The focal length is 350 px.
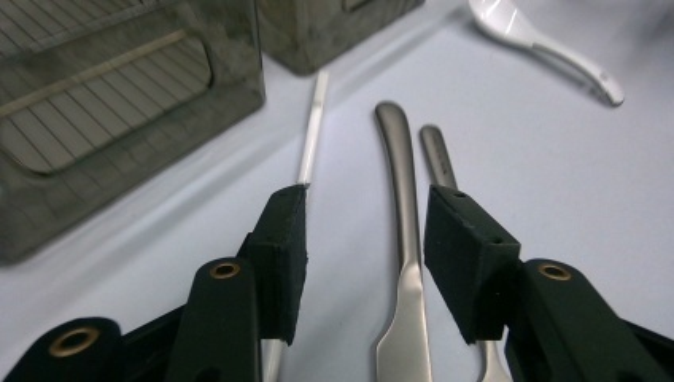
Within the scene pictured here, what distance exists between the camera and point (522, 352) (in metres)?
0.067

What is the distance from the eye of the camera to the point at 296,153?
193mm

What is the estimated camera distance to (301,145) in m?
0.196

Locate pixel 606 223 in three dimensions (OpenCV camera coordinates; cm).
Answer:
(14.1, 1.7, 17.9)

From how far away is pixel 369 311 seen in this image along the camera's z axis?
0.482 feet

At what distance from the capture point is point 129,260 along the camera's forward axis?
153 mm

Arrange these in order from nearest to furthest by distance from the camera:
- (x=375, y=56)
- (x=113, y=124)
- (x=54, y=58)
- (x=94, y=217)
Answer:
(x=54, y=58) → (x=94, y=217) → (x=113, y=124) → (x=375, y=56)

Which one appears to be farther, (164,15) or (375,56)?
(375,56)

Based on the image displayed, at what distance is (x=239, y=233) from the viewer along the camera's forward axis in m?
0.164

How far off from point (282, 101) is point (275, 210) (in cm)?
14.4

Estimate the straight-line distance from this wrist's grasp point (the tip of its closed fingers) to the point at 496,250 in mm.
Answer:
49

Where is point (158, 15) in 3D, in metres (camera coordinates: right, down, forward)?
(-0.068, -0.067, 0.131)

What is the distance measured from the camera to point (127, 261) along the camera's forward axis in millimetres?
153

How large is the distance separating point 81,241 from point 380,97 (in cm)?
17.9

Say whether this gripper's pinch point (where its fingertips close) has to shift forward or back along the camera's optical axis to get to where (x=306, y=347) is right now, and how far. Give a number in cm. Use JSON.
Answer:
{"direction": "forward", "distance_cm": 2.4}

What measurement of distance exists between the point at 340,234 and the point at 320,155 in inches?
1.97

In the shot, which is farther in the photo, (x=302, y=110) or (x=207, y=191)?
(x=302, y=110)

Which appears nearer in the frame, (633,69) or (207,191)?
(207,191)

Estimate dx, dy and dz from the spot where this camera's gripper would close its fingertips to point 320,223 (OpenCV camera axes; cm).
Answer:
(-1.8, 0.8, 5.6)

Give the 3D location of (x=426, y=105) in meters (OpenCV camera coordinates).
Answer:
(0.057, -0.055, 0.220)

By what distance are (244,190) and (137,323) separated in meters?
0.074

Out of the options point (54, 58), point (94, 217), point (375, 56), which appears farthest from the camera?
point (375, 56)

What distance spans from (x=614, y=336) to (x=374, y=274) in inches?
4.26

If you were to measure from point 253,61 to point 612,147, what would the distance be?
21.9cm

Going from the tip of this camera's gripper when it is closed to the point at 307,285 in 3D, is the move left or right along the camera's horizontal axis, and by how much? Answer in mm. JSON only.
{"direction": "left", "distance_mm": 23}

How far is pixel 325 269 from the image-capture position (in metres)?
0.156

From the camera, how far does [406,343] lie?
0.460ft
